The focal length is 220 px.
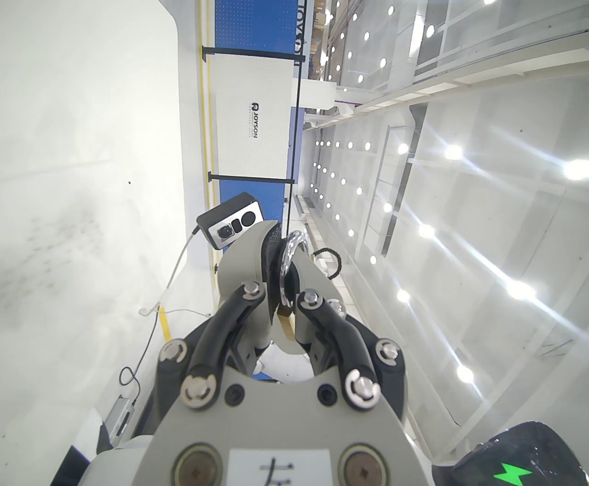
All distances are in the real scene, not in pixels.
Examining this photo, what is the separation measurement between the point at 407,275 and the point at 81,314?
19.508 feet

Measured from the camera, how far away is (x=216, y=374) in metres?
0.062

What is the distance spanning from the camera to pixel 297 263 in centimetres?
11.3

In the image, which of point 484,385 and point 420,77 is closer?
point 484,385

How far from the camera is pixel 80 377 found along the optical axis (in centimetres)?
26.7

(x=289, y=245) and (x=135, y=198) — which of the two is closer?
(x=289, y=245)

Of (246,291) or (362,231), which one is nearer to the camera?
(246,291)

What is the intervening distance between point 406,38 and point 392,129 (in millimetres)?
1907

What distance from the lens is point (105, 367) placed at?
321mm

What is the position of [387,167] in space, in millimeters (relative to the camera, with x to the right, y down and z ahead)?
(2672, -1993, 5773)

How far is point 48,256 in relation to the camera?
21.3 cm

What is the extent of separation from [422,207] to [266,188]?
377.1 centimetres

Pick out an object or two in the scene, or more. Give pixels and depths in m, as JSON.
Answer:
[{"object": "shackle", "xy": [291, 251], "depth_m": 0.114}]

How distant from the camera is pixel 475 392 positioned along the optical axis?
374.3cm

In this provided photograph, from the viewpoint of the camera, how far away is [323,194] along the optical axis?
8.271m

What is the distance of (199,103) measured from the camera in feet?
8.194

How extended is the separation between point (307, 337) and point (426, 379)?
623.3cm

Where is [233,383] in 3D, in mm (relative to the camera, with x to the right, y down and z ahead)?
(-15, 41, 63)
